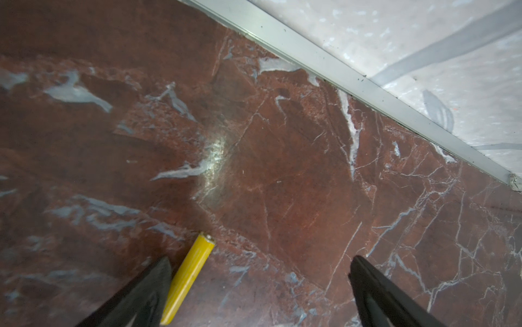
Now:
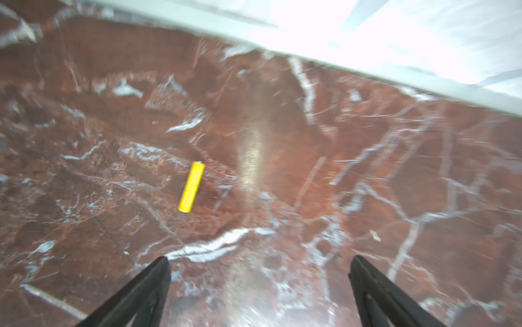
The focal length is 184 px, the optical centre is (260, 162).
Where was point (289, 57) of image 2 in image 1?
[337, 89]
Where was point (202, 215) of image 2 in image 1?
[201, 318]
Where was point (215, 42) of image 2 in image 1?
[248, 45]
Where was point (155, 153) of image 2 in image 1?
[127, 216]
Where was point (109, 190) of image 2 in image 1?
[13, 293]
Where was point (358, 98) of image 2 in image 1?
[398, 153]
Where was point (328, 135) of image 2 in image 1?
[369, 195]
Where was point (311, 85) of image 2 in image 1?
[357, 130]
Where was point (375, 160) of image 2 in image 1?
[407, 226]
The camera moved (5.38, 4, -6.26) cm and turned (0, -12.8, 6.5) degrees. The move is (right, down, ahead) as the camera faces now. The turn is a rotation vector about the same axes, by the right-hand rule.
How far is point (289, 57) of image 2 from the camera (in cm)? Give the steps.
Same point in image 1: (337, 89)
Lens distortion: small, but non-square pixels can throw off triangulation
Estimated depth ≈ 18.8 cm
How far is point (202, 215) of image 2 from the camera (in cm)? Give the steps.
Same point in image 1: (201, 318)
Lens distortion: small, but non-square pixels can throw off triangulation
Estimated depth ≈ 17.3 cm
